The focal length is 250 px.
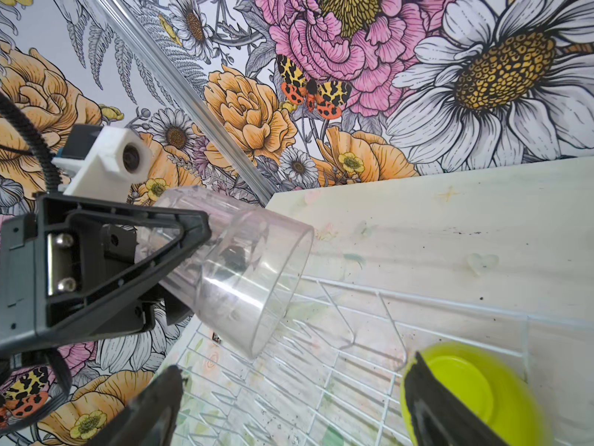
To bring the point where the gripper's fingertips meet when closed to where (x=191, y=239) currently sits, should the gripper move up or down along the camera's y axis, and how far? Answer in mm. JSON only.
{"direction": "up", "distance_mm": 47}

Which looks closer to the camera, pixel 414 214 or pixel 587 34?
pixel 587 34

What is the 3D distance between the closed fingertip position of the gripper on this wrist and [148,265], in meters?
0.087

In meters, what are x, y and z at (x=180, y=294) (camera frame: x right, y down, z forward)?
(-0.072, 0.042, 0.151)

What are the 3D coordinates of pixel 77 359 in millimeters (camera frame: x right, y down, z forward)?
(-496, 287, 539)

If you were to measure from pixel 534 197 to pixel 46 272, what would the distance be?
49.0 cm

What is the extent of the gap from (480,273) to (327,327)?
0.223m

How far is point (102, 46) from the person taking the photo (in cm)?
57.4

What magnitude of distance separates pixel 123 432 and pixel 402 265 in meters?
0.388

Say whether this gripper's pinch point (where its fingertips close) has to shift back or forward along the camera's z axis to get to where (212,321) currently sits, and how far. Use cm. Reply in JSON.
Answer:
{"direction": "forward", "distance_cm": 5.1}

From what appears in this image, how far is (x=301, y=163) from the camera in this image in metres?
0.686

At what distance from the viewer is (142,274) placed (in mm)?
122

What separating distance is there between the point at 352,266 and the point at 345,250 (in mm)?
42

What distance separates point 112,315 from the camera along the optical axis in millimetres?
118

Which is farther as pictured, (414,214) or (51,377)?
(51,377)

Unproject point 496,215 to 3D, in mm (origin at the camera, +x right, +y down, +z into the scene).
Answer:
(279, -9, 353)

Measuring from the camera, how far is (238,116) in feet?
2.201

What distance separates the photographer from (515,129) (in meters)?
0.374

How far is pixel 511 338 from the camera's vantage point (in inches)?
10.26

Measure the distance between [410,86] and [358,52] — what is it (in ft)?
0.315

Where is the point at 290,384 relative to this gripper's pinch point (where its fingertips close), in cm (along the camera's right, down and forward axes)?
(-0.7, 17.5, 27.7)

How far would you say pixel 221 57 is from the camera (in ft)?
1.833

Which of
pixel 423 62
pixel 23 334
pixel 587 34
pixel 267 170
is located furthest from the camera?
pixel 267 170

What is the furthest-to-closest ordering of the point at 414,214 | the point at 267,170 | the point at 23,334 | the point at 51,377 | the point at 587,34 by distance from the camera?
1. the point at 267,170
2. the point at 51,377
3. the point at 414,214
4. the point at 587,34
5. the point at 23,334

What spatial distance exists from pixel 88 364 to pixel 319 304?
22.05 inches

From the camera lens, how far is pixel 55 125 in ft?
1.709

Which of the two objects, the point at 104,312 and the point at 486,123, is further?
the point at 486,123
